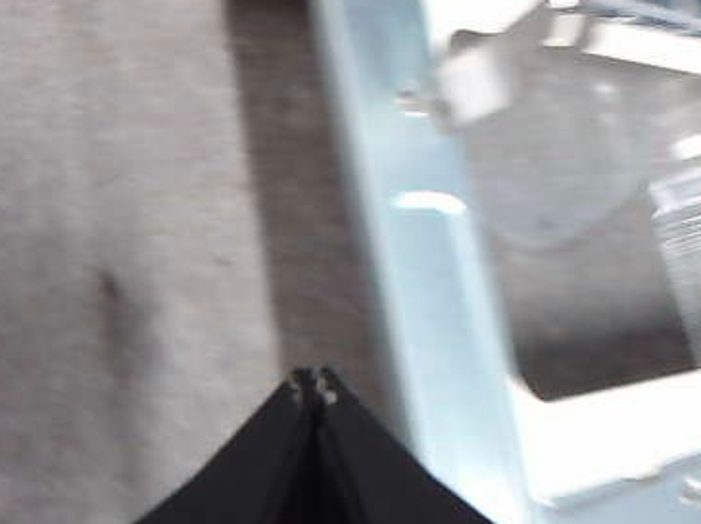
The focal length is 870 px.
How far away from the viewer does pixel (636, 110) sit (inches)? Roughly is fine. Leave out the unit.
13
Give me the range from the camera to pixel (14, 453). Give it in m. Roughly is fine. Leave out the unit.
0.16
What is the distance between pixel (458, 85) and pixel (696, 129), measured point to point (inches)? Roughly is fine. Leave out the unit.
7
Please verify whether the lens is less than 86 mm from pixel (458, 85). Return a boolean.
False
